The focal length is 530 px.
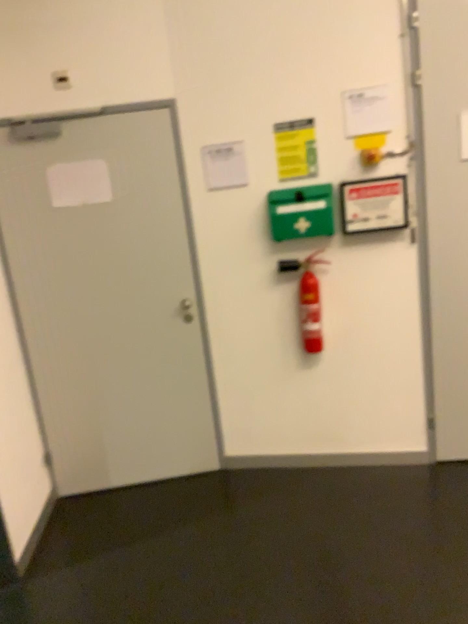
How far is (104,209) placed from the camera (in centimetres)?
270

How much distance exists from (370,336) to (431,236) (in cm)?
59

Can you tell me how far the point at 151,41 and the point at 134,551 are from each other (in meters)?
2.43

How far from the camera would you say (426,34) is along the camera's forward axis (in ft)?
7.93

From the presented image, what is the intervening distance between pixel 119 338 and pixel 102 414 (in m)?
0.44

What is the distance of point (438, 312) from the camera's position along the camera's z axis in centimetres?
268

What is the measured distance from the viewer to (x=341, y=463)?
297cm

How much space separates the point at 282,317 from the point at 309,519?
1.01 m

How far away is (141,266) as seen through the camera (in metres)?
2.78

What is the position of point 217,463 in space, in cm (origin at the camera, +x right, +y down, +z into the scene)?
(-9, 91, 307)

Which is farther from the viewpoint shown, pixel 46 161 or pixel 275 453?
pixel 275 453

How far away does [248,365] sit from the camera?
291 cm

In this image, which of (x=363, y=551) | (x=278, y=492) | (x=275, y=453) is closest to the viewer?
(x=363, y=551)

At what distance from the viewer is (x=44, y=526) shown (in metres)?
2.74

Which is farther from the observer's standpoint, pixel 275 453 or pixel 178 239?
pixel 275 453

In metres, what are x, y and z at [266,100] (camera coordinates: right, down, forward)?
(0.16, -1.00, 2.58)

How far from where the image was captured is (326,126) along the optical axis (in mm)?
2572

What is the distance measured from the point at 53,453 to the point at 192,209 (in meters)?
1.54

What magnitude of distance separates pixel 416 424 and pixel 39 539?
204cm

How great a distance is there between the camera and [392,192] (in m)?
2.56

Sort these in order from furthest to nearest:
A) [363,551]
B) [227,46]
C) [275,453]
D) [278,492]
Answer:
[275,453] → [278,492] → [227,46] → [363,551]

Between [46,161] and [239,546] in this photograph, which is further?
[46,161]

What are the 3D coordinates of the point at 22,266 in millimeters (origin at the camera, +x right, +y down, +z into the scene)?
(-1079, -202, 2711)
